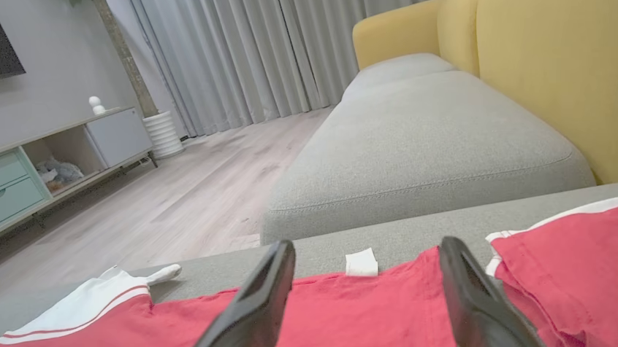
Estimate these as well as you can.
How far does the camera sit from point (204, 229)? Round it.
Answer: 1.6 m
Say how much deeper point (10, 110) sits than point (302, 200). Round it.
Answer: 1.9 m
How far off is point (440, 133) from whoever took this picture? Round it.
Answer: 0.7 m
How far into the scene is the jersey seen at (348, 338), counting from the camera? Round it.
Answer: 0.2 m
